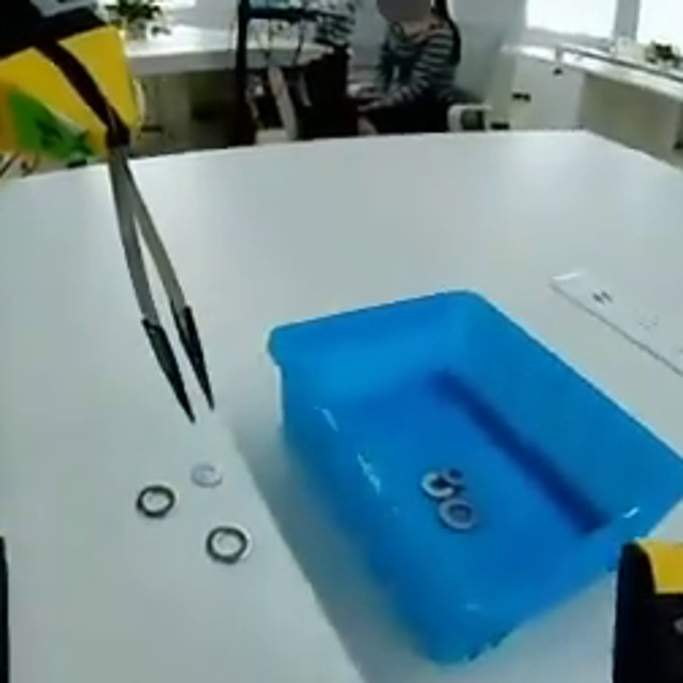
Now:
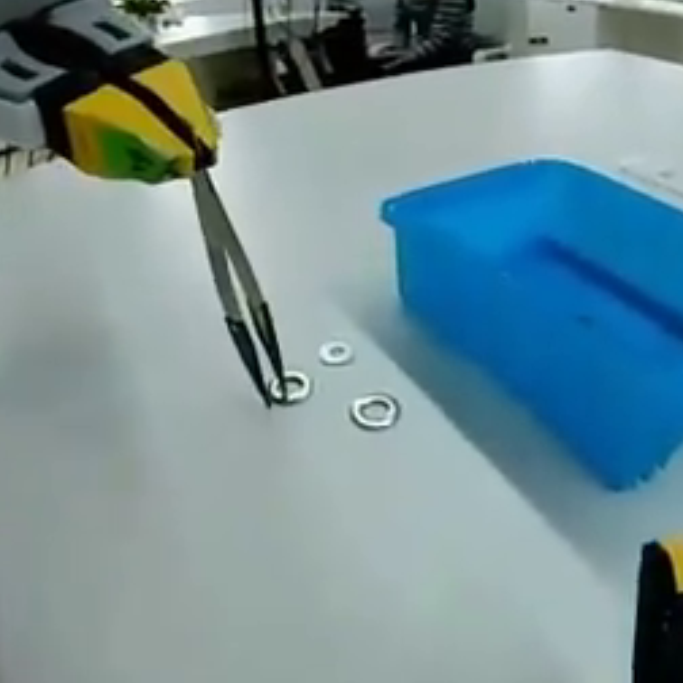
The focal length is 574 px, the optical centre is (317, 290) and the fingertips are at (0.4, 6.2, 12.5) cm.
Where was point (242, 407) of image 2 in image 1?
[114, 506]
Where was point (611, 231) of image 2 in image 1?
[511, 380]
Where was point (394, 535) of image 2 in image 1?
[219, 671]
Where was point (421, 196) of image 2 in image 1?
[314, 328]
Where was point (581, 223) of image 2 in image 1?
[484, 363]
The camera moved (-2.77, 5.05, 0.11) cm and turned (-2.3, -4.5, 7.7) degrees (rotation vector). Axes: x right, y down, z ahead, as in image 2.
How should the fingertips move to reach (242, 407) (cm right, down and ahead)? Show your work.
In image 1: (114, 506)
Lens distortion: too large to triangulate
Depth: about 23.3 cm
Right of the camera: about -3.1 cm
Down from the camera: about 4.9 cm
Offset = (right, down, depth) - fingertips = (-3.1, 4.9, 23.3) - (0.4, 6.2, 12.5) = (-3.5, -1.3, 10.8) cm
Between the fingers? no
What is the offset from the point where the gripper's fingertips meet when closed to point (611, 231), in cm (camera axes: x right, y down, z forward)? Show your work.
In image 1: (511, 380)
Lens distortion: too large to triangulate
Depth: about 27.2 cm
Right of the camera: about 15.4 cm
Down from the camera: about -3.1 cm
Offset = (right, down, depth) - fingertips = (15.4, -3.1, 27.2) - (0.4, 6.2, 12.5) = (15.0, -9.3, 14.7) cm
Between the fingers? no
